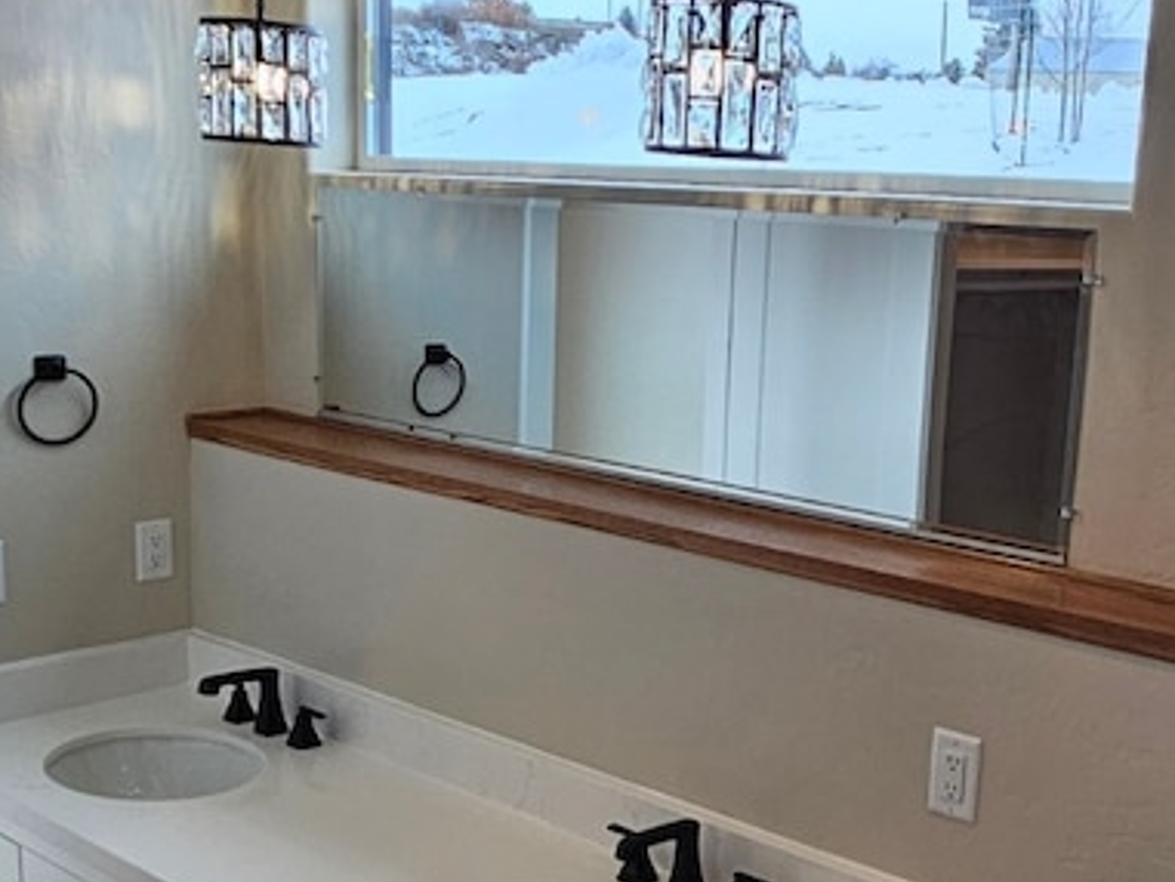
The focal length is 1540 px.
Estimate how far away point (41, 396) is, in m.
2.629
